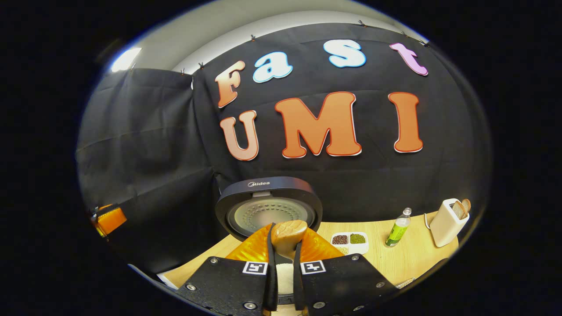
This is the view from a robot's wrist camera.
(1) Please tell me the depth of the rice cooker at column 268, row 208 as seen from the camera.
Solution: Roughly 270 millimetres
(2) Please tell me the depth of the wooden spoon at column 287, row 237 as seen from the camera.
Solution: Roughly 92 millimetres
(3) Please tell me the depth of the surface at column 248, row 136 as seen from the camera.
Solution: Roughly 785 millimetres
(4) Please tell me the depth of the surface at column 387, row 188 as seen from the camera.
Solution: Roughly 526 millimetres
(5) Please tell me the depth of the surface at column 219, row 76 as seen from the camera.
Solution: Roughly 760 millimetres
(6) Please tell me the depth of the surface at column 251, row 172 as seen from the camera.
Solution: Roughly 876 millimetres
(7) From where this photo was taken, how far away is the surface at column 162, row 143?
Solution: Roughly 676 millimetres
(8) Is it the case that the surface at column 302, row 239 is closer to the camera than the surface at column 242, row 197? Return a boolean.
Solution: True
